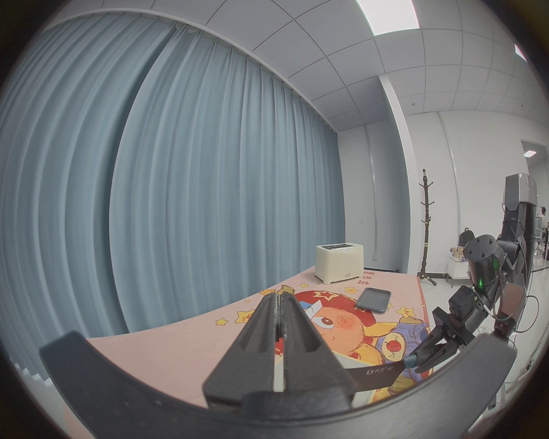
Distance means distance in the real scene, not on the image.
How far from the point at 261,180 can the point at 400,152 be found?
1.773 m

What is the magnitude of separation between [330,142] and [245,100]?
1.981 m

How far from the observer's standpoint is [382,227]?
2324 millimetres

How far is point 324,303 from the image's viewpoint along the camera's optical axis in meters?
0.461

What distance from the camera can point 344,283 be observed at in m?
0.597

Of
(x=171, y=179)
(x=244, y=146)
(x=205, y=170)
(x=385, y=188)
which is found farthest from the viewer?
(x=385, y=188)

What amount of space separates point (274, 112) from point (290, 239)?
1.374 metres

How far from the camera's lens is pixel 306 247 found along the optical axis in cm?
173.2

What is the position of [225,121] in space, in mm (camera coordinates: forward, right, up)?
(995, -376, 749)

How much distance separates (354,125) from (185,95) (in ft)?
9.947

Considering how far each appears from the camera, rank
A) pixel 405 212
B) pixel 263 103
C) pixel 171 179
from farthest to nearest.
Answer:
pixel 405 212
pixel 263 103
pixel 171 179

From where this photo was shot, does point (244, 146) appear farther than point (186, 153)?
Yes

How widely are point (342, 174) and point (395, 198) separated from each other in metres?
1.134

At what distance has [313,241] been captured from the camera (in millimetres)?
1862

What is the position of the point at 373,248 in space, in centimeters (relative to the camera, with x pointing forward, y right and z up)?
(243.2, 185.5, -56.1)

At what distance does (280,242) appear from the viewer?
1.412 m

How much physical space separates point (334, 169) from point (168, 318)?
2965 mm

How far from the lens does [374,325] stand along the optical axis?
0.306m

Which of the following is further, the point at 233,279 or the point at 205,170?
the point at 233,279

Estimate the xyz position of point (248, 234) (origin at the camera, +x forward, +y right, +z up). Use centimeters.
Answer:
(117.6, -20.6, -12.9)

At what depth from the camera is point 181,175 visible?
79.3 cm

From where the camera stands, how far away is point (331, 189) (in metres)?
2.375

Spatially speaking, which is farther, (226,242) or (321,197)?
(321,197)
